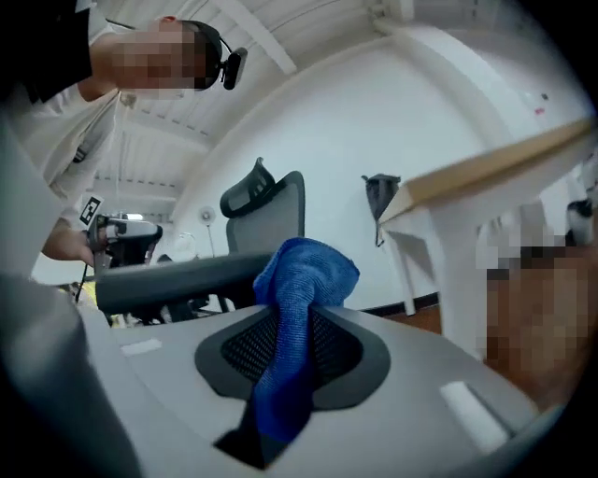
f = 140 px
[request] Is distance camera to the surface at [388, 183] smaller than 0.31 meters? (Y/N)
[reply] N.
